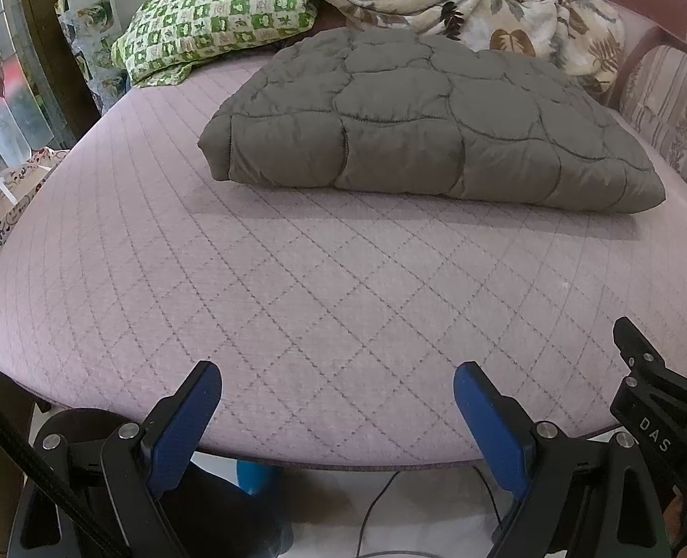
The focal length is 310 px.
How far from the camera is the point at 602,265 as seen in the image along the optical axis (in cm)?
23.6

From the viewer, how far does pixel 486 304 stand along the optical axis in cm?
22.0

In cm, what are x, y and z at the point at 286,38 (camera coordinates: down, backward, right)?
(-57.0, -56.9, -13.3)

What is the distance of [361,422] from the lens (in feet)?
0.60

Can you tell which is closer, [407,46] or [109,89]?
[407,46]

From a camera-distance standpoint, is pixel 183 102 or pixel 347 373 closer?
pixel 347 373

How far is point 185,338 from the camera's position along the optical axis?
0.693ft

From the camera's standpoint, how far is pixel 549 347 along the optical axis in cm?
19.7

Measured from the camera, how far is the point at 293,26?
1.546 ft

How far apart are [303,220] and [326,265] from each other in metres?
0.06

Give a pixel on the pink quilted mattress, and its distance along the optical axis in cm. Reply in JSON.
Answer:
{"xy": [239, 294], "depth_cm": 23.1}

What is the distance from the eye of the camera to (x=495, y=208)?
0.28 metres

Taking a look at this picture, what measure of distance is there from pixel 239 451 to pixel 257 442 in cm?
1.7

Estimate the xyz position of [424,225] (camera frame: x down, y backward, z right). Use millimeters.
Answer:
(-47, -267, 72)

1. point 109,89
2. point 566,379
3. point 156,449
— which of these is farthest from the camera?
point 109,89

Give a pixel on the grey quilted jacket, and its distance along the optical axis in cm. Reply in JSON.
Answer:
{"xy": [421, 118], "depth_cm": 22.3}

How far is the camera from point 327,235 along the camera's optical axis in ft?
0.86

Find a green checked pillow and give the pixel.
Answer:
(214, 21)

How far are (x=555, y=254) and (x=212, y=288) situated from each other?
0.31 meters

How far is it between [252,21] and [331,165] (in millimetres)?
510
